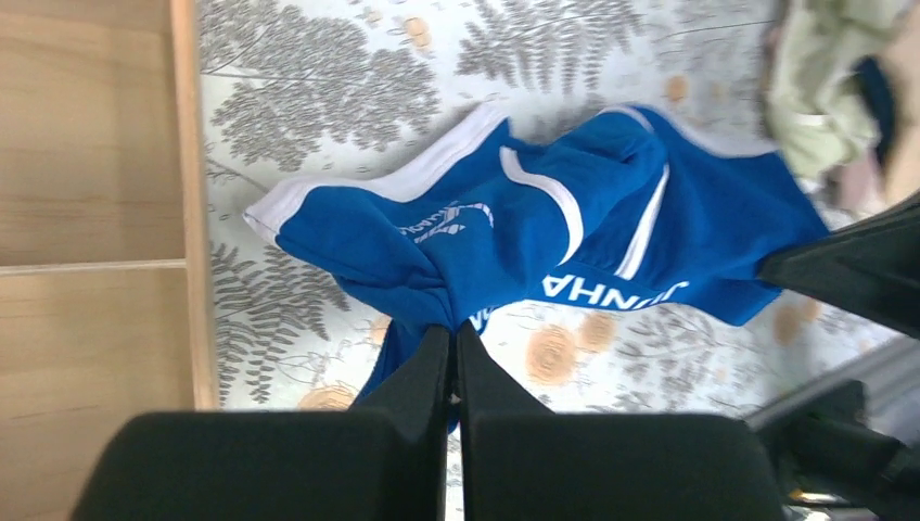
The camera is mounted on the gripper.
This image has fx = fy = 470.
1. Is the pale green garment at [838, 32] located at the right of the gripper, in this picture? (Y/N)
Y
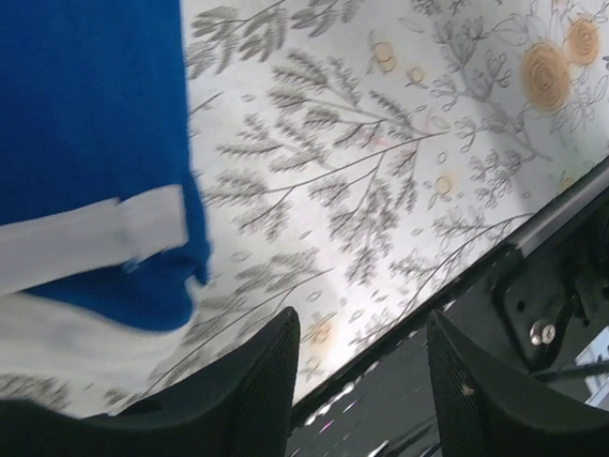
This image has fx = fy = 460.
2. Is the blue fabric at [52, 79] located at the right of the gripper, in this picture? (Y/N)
N
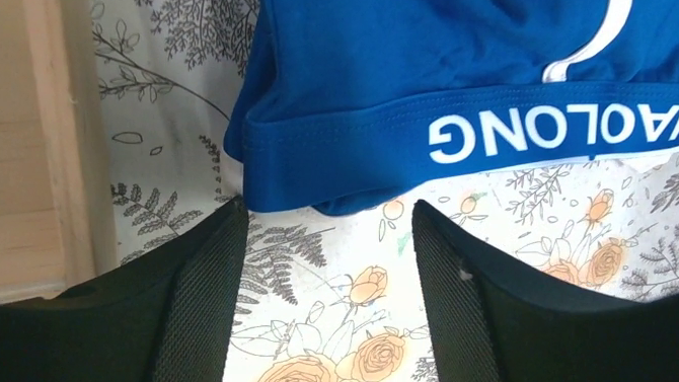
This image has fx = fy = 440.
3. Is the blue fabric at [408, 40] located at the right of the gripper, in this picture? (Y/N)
Y
